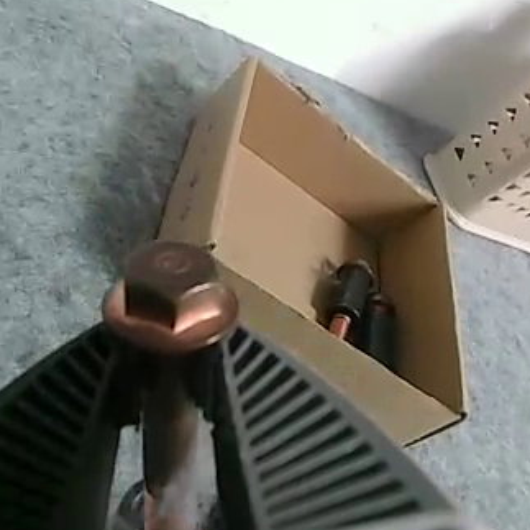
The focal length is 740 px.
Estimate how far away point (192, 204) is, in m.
0.33
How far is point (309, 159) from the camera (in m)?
0.44
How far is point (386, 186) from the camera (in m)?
0.44
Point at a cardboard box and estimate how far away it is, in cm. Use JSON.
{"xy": [286, 197], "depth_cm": 43.5}
